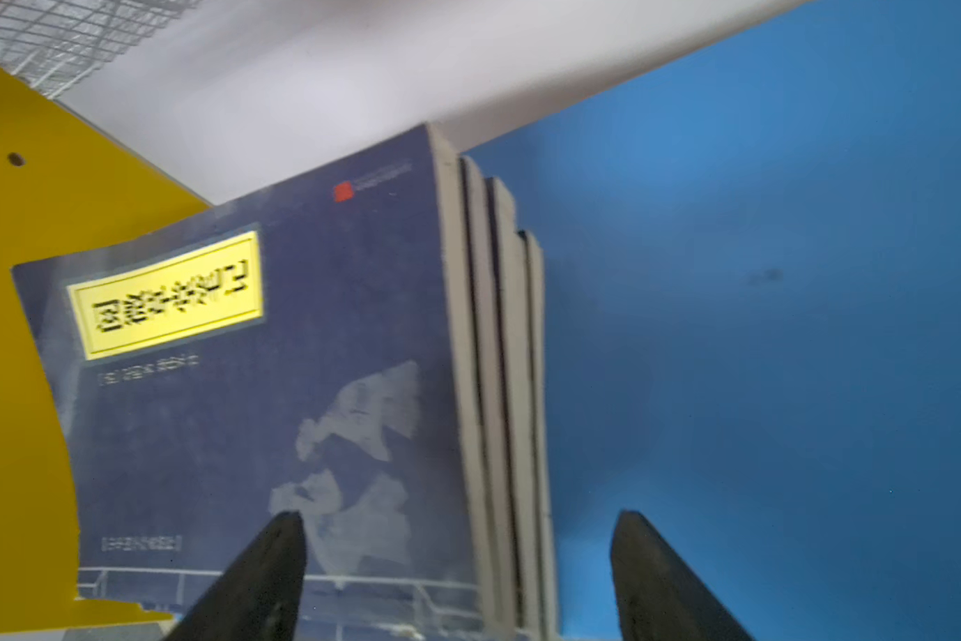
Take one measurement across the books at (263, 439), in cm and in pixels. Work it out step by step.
Actual size ≈ 19.4 cm
Edge pixels: (73, 479), (544, 382)
Size in pixels = sqrt((544 - 73)^2 + (479 - 382)^2) = 481 px
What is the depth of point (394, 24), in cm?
36.7
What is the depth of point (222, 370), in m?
0.164
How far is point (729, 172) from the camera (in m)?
0.175
